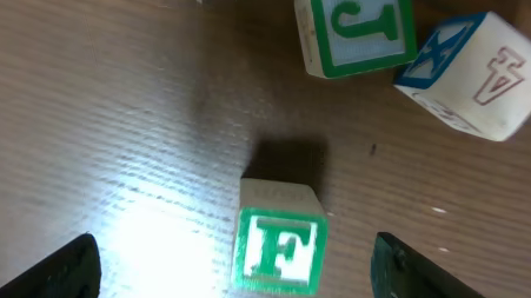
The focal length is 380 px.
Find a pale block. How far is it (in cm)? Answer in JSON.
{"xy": [480, 77], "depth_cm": 11.7}
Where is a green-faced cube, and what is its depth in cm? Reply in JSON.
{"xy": [354, 15], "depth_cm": 11.6}
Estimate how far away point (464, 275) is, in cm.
16.2
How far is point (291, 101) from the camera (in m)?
0.15
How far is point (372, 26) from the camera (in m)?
0.12
